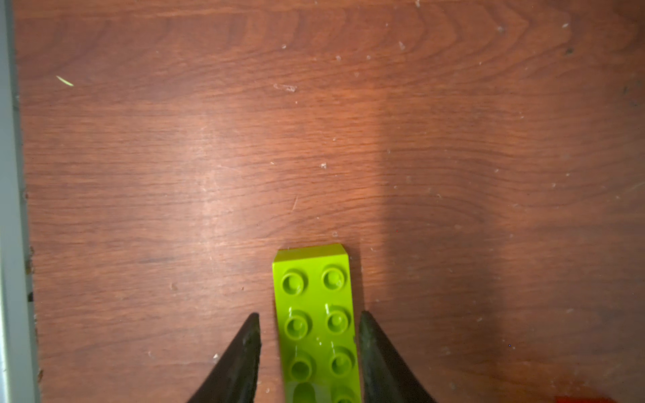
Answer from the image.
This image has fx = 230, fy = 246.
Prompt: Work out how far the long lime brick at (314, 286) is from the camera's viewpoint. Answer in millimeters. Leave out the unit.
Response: 92

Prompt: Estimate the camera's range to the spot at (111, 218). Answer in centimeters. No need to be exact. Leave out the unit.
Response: 10

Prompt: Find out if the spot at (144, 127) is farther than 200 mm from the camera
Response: no

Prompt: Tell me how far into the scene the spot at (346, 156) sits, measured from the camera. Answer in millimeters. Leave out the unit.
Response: 107

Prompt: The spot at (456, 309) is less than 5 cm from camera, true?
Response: no

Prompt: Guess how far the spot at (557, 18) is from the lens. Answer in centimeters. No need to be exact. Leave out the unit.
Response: 11

